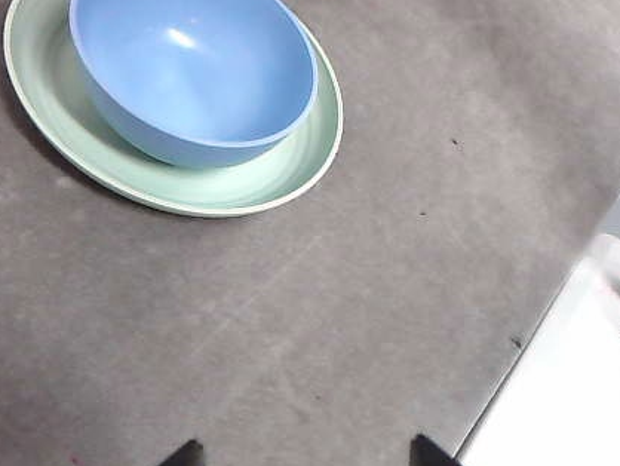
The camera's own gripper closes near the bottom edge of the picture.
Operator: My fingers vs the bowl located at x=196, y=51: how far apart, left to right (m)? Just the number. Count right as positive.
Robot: -0.071
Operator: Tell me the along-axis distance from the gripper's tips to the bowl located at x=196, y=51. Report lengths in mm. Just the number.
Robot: 344
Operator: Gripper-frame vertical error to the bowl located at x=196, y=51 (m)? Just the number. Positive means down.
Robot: -0.067
